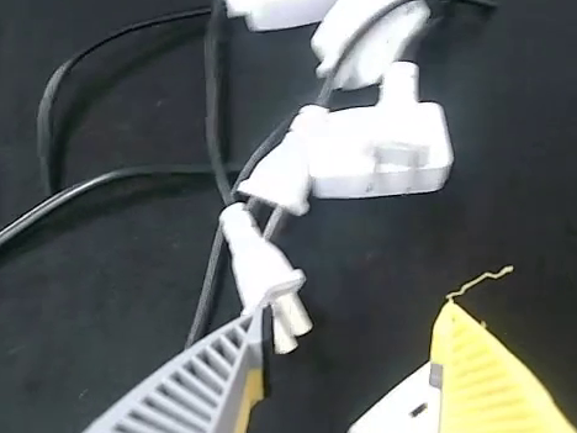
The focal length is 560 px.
<question>Could you estimate how far the plug @ (260, 267) is from the camera?
a: 0.182 meters
b: 0.117 meters</question>
<answer>a: 0.182 meters</answer>
<question>Could you estimate how far the surface at (227, 154) is from the camera?
a: 0.219 meters
b: 0.089 meters
c: 0.140 meters</question>
<answer>a: 0.219 meters</answer>
<question>Could you estimate how far the surface at (478, 423) is from the camera?
a: 0.019 meters
b: 0.091 meters
c: 0.042 meters</question>
<answer>b: 0.091 meters</answer>
<question>Could you estimate how far the surface at (493, 297) is from the camera?
a: 1.727 meters
b: 0.198 meters
c: 0.840 meters
d: 0.408 meters</question>
<answer>b: 0.198 meters</answer>
<question>Could you estimate how far the surface at (528, 140) is from the camera?
a: 0.231 meters
b: 0.112 meters</question>
<answer>a: 0.231 meters</answer>
